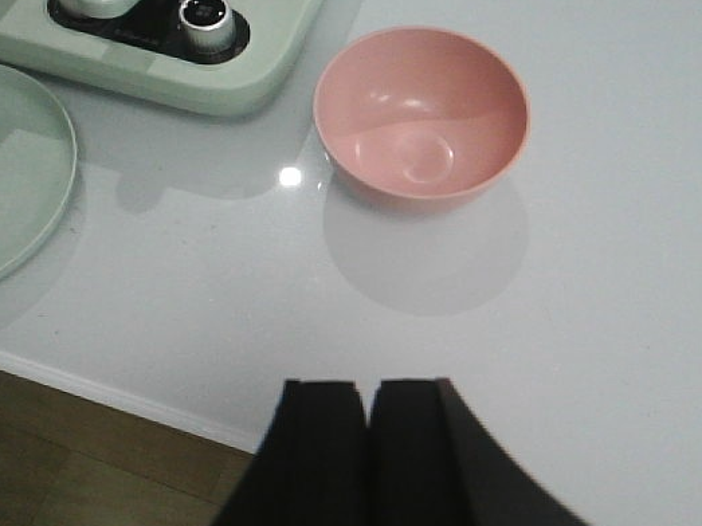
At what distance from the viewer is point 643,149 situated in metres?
0.465

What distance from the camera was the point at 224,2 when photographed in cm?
40.7

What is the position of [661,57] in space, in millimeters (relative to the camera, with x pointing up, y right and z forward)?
(157, 236, 503)

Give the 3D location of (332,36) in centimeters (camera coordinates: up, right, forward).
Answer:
(17.3, -1.4, 50.3)

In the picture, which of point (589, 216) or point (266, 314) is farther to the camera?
point (589, 216)

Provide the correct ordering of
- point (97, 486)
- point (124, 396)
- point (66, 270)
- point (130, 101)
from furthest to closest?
point (97, 486), point (130, 101), point (66, 270), point (124, 396)

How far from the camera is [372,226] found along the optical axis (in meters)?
0.436

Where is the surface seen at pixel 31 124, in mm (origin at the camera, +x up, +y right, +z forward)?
(94, -216, 451)

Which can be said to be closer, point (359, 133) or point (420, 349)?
point (420, 349)

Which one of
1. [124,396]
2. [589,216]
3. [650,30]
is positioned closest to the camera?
[124,396]

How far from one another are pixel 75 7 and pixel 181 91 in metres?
0.083

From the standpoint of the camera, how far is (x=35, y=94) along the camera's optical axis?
17.71 inches

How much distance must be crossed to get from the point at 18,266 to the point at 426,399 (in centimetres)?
36.7

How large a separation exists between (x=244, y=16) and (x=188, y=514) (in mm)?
865

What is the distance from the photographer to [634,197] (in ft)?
1.470

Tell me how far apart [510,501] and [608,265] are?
14.91 inches

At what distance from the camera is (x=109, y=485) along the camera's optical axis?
3.534 ft

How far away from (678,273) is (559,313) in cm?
8.5

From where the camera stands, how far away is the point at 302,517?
0.078m

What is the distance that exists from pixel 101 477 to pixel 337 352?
0.841 m

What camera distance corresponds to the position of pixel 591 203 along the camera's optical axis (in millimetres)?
445

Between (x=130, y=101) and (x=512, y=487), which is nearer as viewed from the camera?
(x=512, y=487)

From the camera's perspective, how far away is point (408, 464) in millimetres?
90
